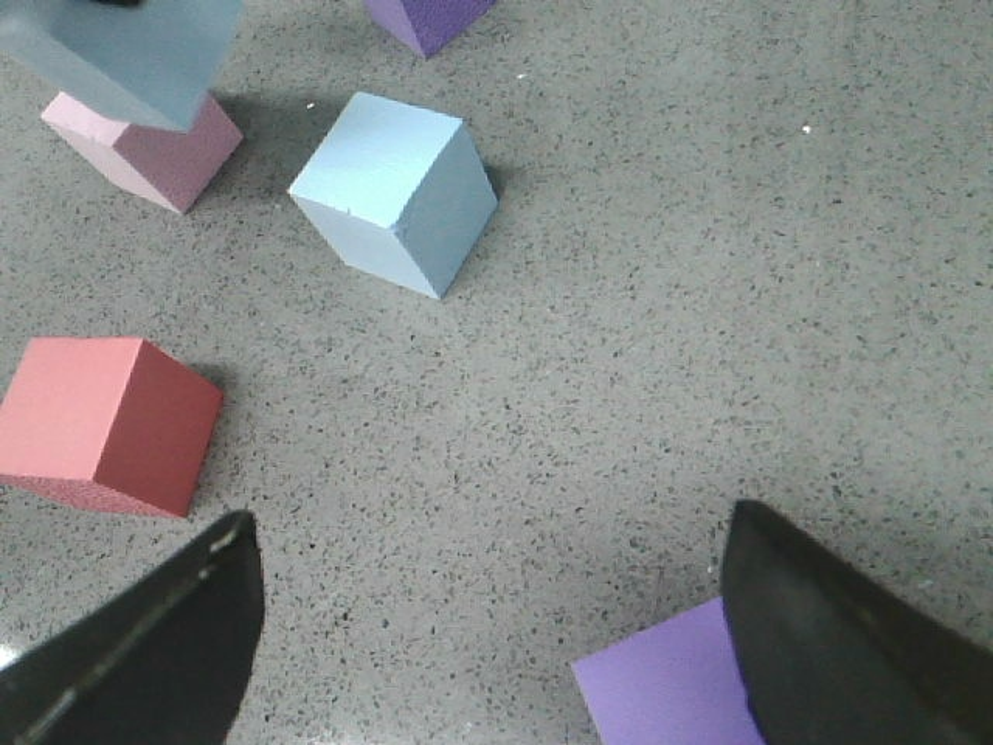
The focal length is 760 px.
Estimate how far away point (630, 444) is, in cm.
31.0
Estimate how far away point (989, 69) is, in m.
0.34
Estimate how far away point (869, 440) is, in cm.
28.8
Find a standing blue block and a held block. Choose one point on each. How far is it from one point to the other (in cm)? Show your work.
Standing blue block: pixel (396, 190), depth: about 31.7 cm
Held block: pixel (132, 47), depth: about 29.4 cm
Gap in the image plane: about 10.9 cm
Depth gap = 31.7 - 29.4 = 2.3 cm
Straight-line distance = sqrt(gap in the image plane^2 + depth gap^2) = sqrt(10.9^2 + 2.3^2) = 11.1 cm
